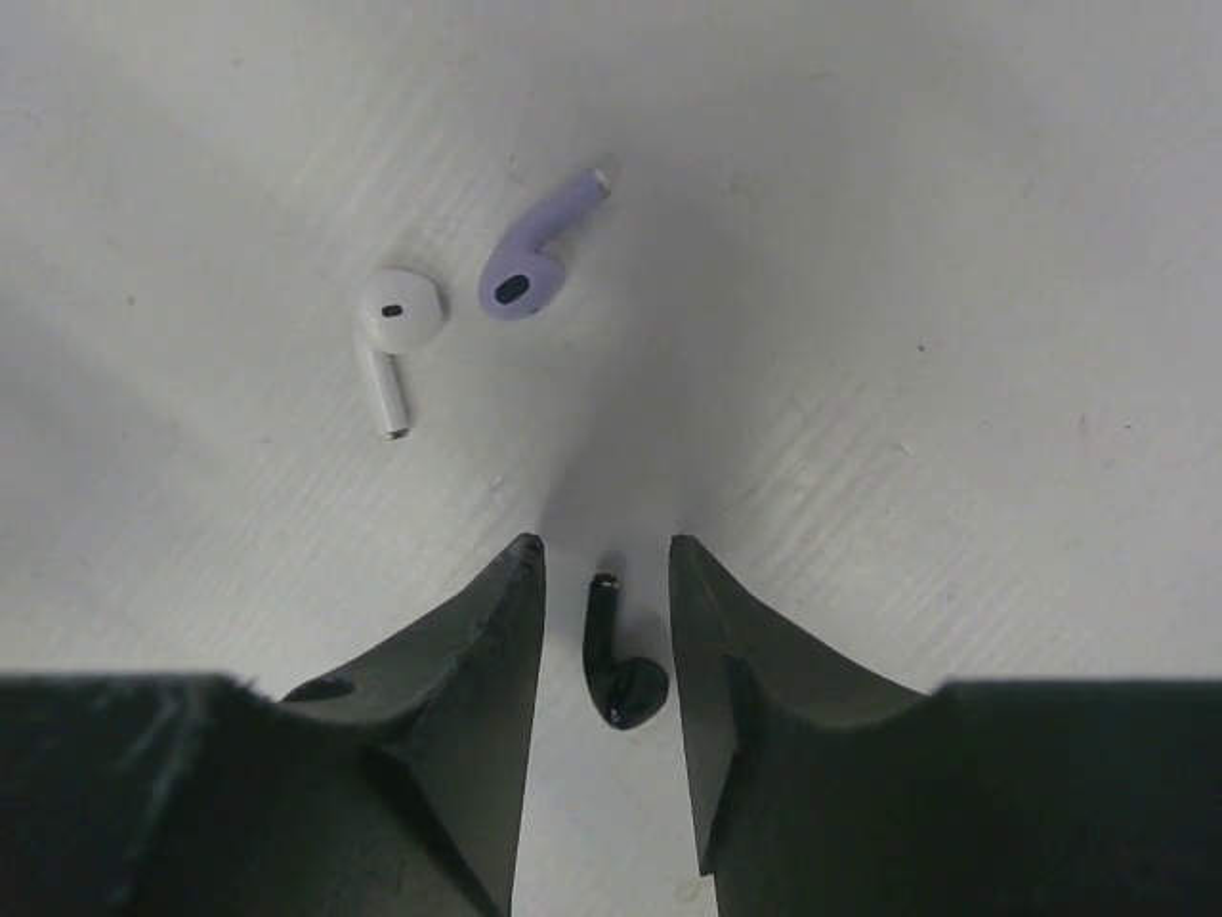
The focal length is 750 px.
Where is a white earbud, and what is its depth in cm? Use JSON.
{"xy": [401, 316], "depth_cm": 13.8}
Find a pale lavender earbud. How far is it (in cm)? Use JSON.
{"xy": [520, 281], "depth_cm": 13.1}
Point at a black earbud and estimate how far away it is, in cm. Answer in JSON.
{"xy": [631, 688], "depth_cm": 15.6}
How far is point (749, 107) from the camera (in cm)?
13.5
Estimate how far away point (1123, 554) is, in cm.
15.0
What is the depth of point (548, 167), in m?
0.139
